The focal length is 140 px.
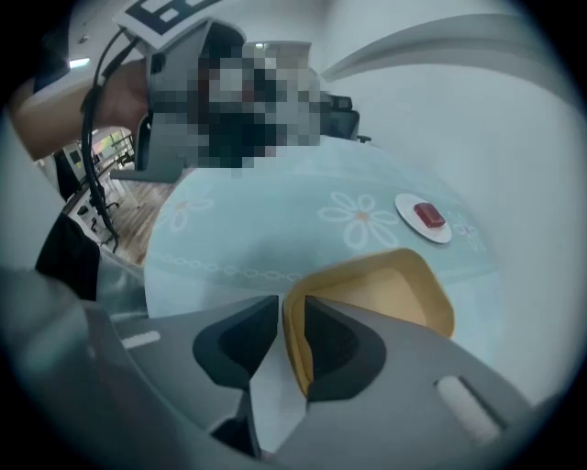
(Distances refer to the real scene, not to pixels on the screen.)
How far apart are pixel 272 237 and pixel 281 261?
0.144 ft

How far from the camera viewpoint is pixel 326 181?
1.082 feet

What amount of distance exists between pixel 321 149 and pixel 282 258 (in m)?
0.513

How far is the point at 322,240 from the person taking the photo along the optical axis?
0.211m

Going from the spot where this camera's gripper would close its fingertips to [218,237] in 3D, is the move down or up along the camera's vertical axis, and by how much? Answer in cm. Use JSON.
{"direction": "up", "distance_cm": 4.5}

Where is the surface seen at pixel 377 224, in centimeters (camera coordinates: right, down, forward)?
(15.6, -1.5, 23.7)

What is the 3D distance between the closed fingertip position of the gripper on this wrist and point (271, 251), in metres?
0.096

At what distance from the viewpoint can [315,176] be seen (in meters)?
0.343

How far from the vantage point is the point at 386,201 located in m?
0.288

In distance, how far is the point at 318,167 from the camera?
38.5 centimetres

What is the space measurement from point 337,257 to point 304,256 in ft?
0.156

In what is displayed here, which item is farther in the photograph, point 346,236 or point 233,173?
point 233,173

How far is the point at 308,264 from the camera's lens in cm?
18.4

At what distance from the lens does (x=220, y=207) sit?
0.257 meters

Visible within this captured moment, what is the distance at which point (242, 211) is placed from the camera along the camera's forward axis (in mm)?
249

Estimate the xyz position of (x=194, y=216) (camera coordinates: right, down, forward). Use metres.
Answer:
(-0.196, -0.032, 0.240)

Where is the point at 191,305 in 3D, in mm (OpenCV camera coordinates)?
(-130, 92, 140)

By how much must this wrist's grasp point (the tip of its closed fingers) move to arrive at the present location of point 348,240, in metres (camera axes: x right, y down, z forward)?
(0.092, -0.039, 0.104)

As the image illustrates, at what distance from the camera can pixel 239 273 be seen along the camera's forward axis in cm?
17.3

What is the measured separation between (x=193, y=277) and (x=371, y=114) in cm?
157.3

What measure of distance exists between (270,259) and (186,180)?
37.4 cm

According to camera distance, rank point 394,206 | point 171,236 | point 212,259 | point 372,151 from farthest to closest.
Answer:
point 372,151 > point 394,206 > point 171,236 > point 212,259

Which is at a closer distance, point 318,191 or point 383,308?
point 383,308

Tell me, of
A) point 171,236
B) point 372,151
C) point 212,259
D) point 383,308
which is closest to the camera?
point 383,308

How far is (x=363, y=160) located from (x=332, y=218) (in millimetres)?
390

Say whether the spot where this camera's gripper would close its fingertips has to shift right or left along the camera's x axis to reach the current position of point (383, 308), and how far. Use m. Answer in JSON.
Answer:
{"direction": "right", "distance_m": 0.111}
